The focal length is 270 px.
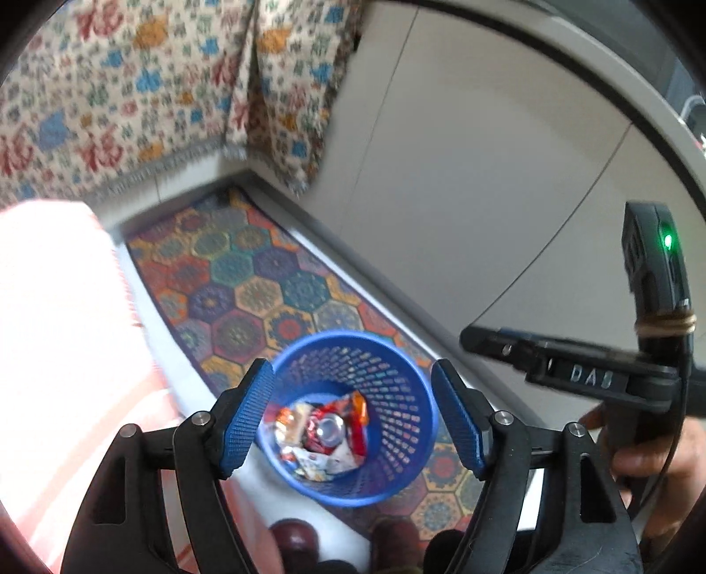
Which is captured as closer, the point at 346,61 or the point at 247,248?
the point at 346,61

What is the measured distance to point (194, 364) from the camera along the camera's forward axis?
563 mm

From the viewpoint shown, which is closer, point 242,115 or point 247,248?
point 242,115

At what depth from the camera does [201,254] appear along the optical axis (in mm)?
763

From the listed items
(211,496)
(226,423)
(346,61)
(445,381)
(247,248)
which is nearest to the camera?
(211,496)

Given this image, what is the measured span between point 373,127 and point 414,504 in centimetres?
81.4

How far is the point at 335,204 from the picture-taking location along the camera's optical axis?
740mm

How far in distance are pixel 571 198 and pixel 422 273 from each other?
37.5cm

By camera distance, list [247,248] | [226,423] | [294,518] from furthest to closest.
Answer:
[247,248] → [294,518] → [226,423]

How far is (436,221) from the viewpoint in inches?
21.25

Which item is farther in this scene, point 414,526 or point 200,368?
point 200,368

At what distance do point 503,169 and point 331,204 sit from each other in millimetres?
481

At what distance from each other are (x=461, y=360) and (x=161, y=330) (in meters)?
0.750

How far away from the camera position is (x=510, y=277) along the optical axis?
47.0 cm

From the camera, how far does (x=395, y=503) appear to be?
1.499ft

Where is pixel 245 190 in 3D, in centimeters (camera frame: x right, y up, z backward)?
(-38.2, 41.3, -93.7)

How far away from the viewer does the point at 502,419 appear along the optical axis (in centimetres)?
6.9

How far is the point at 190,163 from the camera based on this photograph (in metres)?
0.602

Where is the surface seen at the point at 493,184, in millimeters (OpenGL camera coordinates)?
(265, 211, -428)

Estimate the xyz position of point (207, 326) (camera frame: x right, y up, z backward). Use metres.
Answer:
(-0.348, -0.065, -0.626)

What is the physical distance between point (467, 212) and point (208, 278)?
669 millimetres

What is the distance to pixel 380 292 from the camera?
75.5cm

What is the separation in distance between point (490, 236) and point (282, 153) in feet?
1.881
